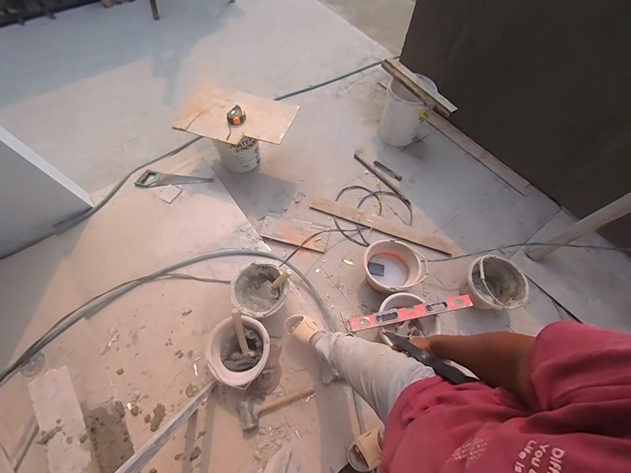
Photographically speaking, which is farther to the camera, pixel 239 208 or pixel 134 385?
pixel 239 208

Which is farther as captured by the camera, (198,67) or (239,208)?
(198,67)

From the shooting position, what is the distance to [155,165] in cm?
168.1

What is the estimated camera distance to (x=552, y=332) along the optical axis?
284 mm

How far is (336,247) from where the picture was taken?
1.543 meters

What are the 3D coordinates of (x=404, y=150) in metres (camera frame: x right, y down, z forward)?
(0.632, -0.606, 1.899)

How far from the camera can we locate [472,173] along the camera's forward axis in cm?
181.0

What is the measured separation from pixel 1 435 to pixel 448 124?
112.85 inches

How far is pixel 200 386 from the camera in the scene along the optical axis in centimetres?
116.7

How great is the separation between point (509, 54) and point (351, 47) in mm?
1206

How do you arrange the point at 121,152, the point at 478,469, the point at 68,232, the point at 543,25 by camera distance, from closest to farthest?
1. the point at 478,469
2. the point at 543,25
3. the point at 68,232
4. the point at 121,152

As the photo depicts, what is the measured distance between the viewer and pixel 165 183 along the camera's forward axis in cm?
160.3

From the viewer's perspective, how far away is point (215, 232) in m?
1.462

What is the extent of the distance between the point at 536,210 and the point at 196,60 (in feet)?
8.723

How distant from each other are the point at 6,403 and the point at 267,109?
1741 mm

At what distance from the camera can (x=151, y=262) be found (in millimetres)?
1393

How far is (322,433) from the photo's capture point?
1100 millimetres

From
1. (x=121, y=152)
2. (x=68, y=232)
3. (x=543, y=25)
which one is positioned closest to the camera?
(x=543, y=25)

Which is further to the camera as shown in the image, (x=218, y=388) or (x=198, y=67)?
(x=198, y=67)

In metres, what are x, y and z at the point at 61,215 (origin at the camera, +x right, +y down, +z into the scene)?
(-1.355, -0.114, 1.435)

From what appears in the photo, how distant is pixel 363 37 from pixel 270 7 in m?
0.787

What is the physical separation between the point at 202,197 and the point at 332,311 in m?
0.981

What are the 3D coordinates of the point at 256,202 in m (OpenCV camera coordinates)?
(-0.362, -0.209, 1.662)
